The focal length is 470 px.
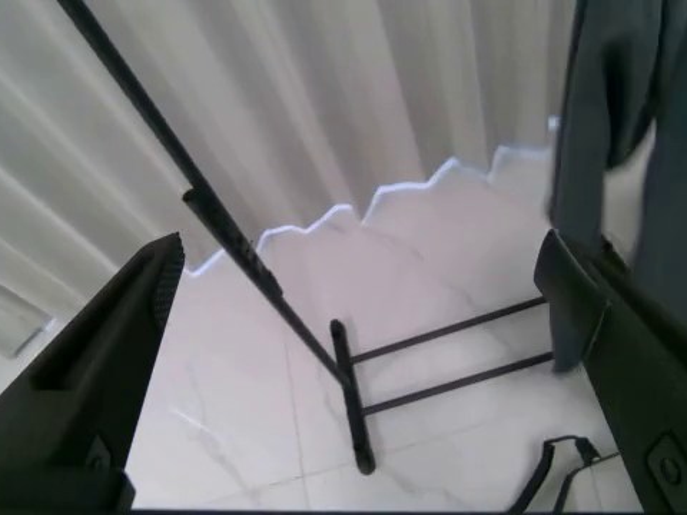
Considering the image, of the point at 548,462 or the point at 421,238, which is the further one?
the point at 421,238

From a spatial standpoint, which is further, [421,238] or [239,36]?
[421,238]

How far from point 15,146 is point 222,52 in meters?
0.577

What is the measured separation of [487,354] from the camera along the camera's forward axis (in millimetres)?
1137

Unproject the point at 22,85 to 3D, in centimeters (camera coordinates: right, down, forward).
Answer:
(-74.3, -40.0, 103.5)

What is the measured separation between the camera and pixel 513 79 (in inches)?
50.94

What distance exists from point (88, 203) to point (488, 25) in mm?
1187

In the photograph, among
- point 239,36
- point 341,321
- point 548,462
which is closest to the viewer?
point 548,462

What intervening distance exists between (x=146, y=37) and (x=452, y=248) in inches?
37.35

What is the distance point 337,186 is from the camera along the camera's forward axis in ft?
4.808

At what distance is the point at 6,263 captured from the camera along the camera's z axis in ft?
4.508

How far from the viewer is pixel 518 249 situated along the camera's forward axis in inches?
50.84

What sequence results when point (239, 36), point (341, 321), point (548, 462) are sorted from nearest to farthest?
point (548, 462) < point (239, 36) < point (341, 321)

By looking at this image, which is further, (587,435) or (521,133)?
(521,133)

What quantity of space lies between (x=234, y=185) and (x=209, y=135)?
18.8 centimetres

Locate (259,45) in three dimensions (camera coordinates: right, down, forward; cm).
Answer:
(-20.1, -50.9, 110.3)

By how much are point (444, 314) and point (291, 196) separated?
59.2 centimetres

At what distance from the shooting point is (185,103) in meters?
1.180

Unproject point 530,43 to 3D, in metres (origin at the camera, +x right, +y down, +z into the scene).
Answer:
(0.480, -0.552, 1.214)

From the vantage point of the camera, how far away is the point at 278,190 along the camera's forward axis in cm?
143.6

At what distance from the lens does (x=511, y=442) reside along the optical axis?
3.318 ft

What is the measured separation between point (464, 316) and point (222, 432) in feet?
2.305

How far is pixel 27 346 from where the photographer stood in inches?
62.84
